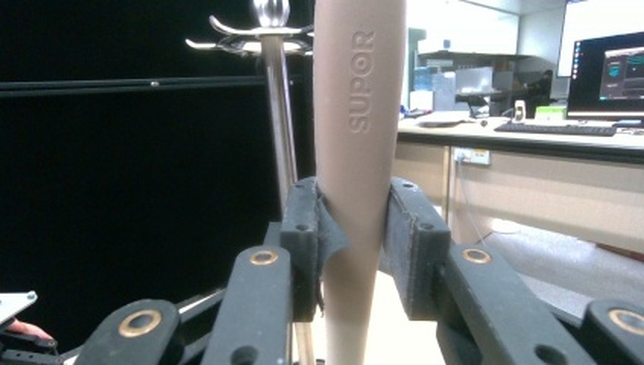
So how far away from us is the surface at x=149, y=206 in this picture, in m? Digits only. 1.34
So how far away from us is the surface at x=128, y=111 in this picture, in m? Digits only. 1.22
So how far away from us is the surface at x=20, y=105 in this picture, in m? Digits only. 1.03
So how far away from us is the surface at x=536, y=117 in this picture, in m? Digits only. 1.71
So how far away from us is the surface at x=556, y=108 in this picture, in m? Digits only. 1.67
